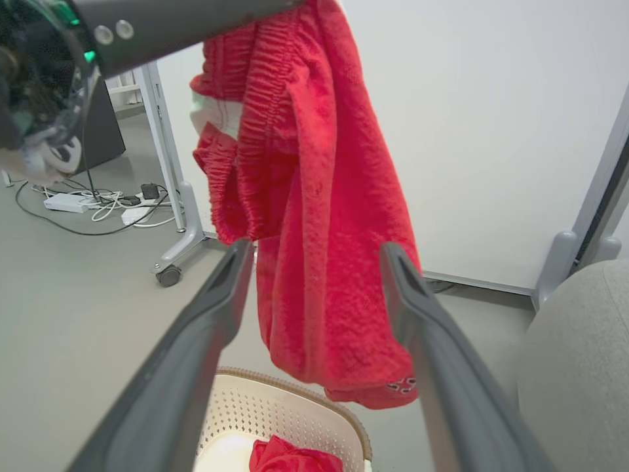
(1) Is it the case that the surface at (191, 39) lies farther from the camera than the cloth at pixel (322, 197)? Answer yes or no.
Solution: no
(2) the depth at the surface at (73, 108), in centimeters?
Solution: 8.2 cm
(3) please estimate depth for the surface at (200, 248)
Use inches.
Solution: 41.6 in
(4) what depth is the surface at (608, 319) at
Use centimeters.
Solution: 32.9 cm
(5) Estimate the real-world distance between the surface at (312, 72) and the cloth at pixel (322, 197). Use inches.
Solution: 1.8 in
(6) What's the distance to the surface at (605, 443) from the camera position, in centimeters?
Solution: 25.4 cm
